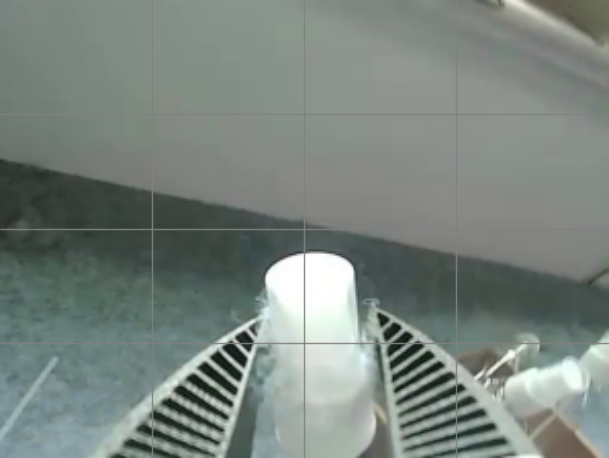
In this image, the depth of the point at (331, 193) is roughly 52.5cm.
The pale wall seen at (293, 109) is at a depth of 45.9cm.
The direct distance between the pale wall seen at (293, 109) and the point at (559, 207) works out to 32.6cm.
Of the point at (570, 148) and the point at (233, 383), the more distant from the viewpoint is the point at (570, 148).
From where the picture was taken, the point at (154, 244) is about 44.1cm away.
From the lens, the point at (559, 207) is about 58.8cm away.
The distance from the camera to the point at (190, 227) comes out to 47.4cm.
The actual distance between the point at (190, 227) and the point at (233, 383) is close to 37.7cm.
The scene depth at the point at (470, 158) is 52.3cm.
